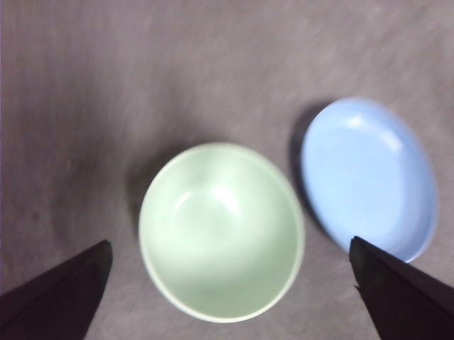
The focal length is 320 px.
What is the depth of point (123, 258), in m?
0.269
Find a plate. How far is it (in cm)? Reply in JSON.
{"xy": [369, 178], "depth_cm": 40.0}
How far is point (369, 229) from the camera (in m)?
0.372
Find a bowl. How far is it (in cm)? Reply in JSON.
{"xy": [220, 232], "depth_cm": 30.4}
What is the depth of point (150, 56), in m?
0.333
